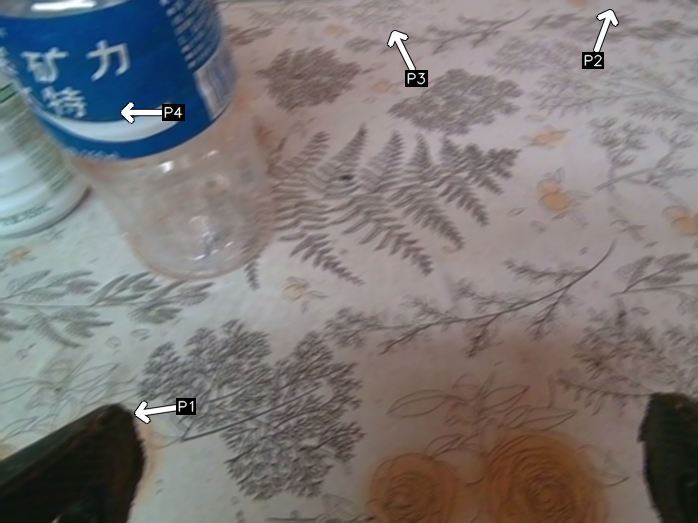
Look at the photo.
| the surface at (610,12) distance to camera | 0.34 m |
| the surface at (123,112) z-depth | 0.16 m |
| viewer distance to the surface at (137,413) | 0.19 m |
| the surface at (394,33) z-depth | 0.34 m |
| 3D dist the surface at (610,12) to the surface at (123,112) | 0.32 m |
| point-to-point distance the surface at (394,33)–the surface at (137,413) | 0.27 m |
